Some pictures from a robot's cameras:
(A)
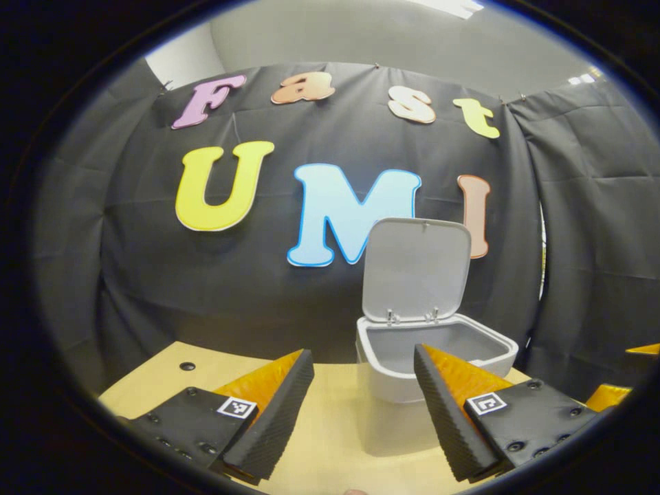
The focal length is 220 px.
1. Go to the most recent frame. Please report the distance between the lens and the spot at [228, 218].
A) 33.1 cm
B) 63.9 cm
B)
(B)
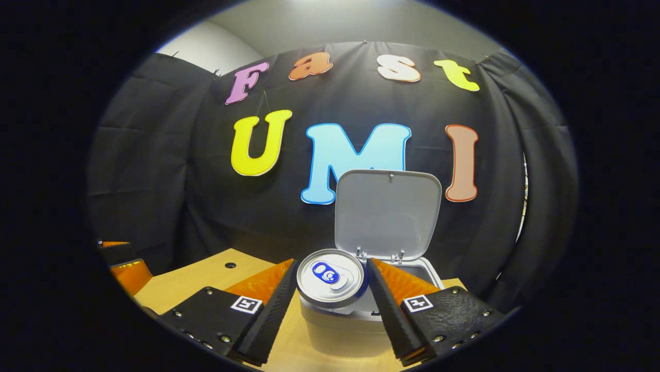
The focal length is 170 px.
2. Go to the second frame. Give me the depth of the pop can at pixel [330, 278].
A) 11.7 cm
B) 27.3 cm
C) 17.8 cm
A)
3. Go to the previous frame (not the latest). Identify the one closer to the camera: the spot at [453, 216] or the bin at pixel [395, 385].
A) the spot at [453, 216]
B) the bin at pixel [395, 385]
B)
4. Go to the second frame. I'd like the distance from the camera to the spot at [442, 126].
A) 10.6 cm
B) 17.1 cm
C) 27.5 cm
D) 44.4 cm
D)
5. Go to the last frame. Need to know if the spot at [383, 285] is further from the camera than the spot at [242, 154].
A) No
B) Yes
A)
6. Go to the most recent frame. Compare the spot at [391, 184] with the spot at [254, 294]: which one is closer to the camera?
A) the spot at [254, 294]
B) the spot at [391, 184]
A)
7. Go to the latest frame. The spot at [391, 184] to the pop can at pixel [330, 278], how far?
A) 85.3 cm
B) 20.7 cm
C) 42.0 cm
B)
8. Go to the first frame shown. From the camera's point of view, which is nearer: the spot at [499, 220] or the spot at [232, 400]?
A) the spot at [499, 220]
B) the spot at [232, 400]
B)
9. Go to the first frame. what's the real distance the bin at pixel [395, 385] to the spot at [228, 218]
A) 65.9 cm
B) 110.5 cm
A)
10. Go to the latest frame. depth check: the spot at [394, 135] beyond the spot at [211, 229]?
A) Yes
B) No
B)
